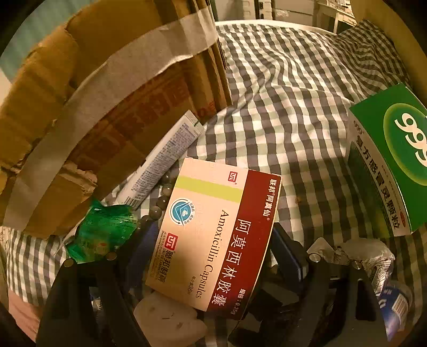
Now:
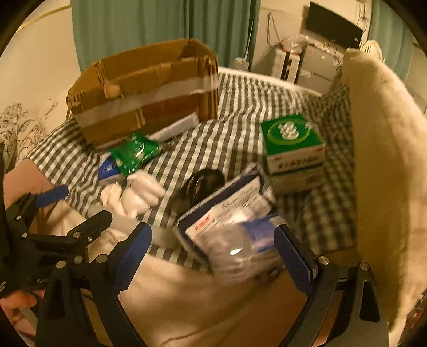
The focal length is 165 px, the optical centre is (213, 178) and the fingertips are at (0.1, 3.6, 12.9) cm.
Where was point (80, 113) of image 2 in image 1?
[2, 223]
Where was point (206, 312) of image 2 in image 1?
out of view
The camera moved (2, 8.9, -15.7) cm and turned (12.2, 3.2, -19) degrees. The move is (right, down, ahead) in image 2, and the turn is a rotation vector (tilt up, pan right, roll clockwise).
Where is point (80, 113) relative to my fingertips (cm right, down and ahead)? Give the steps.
Same point in image 1: (2, 223)
Lens distortion: too large to triangulate
Depth by eye ~ 18.5 cm
Right of the camera ~ -21.3 cm
Down from the camera ~ -10.6 cm
From the fingertips = (right, down, depth) - fingertips = (-21.3, -10.6, 18.5) - (0.1, 3.6, 12.9) = (-21.4, -14.2, 5.6) cm
Would closing now pinch that exact spot? no
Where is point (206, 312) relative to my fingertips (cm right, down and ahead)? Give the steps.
Same point in image 1: out of view, so can't triangulate
Depth by eye ~ 14.0 cm
Right of the camera ~ -0.8 cm
Down from the camera ~ 15.1 cm
From the fingertips = (right, down, depth) - fingertips = (-0.8, 15.1, 14.0) - (0.1, 3.6, 12.9) = (-0.9, 11.5, 1.1) cm
Would closing now pinch that exact spot? no
